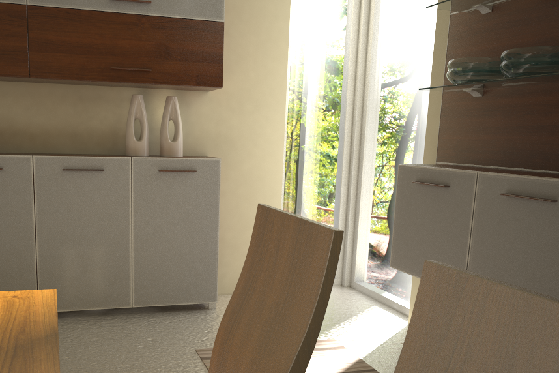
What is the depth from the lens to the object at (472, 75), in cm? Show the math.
Edges: (446, 77), (504, 76)
Actual size across the line of sight: about 27.8 cm
Size in pixels = sqrt((504 - 446)^2 + (77 - 76)^2) = 58 px
Focal length: about 580 px
Distance from the camera = focal length * actual size / size in pixels = 580 * 27.8 / 58 = 278.0 cm
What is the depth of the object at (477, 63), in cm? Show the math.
Edges: (447, 65), (500, 62)
Actual size across the line of sight: about 25.6 cm
Size in pixels = sqrt((500 - 447)^2 + (65 - 62)^2) = 53 px
Distance from the camera = focal length * actual size / size in pixels = 580 * 25.6 / 53 = 280.2 cm
